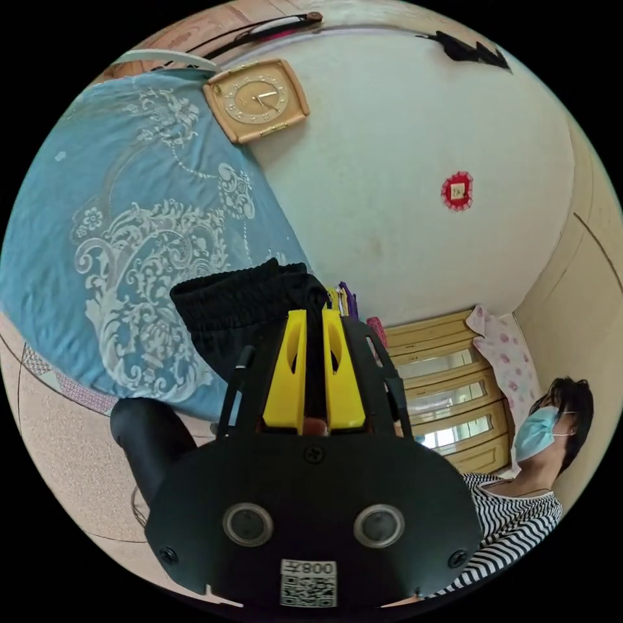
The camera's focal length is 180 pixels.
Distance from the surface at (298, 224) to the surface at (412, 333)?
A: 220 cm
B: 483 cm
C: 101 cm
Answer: A: 220 cm
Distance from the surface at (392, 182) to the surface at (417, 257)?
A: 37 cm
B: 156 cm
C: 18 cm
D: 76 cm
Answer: D: 76 cm
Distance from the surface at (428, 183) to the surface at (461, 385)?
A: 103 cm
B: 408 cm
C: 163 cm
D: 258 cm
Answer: D: 258 cm
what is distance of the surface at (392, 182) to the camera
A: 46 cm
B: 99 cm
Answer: B: 99 cm
